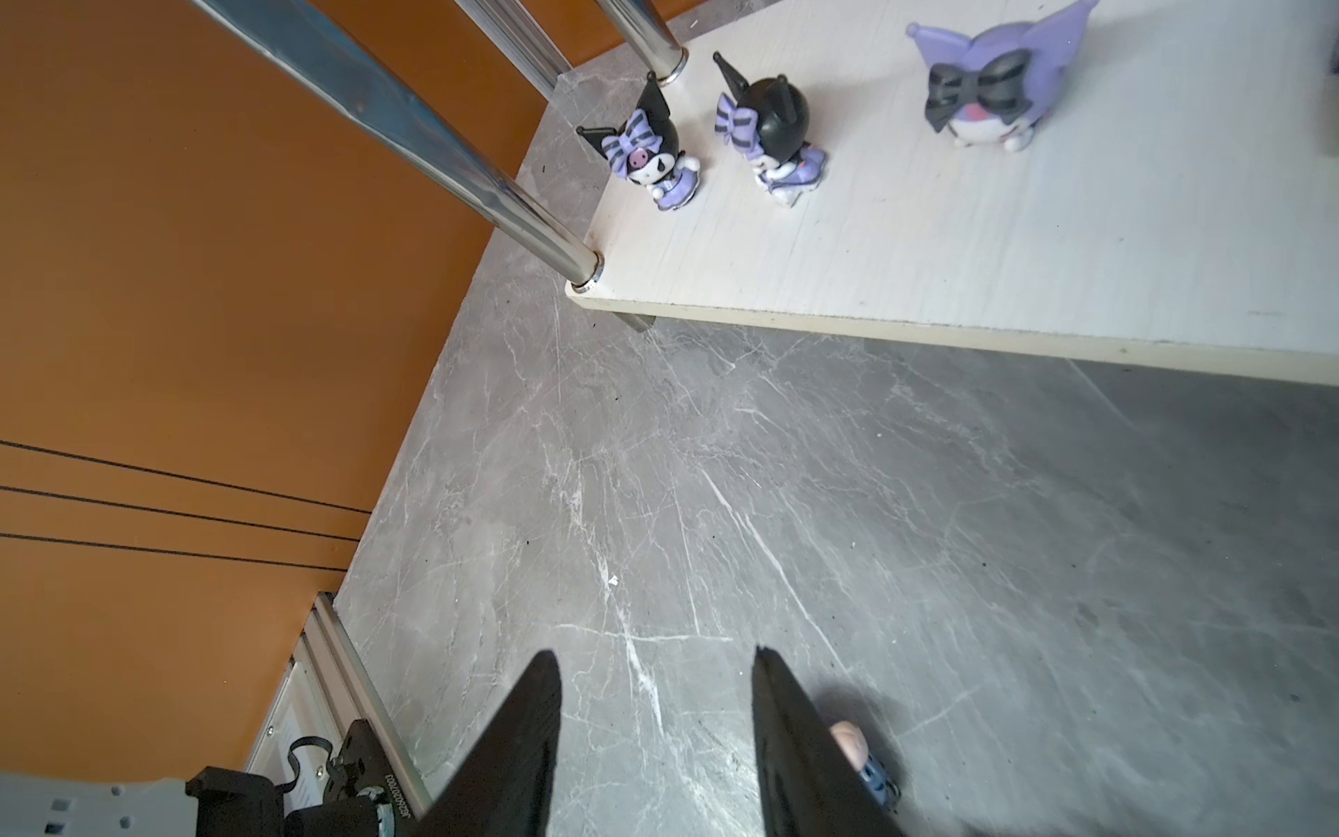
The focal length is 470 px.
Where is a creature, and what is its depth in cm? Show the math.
Pixel: (764, 126)
Edges: (713, 58), (818, 184)
Span in the image = √((818 - 713)² + (184 - 58)²) = 164 px
Actual span ≈ 7.2 cm
Distance = focal length × actual span / span in the image = 470 × 7.2 / 164 = 20.6 cm
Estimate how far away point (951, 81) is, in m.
0.159
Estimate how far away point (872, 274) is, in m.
0.195
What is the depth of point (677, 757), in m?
0.246
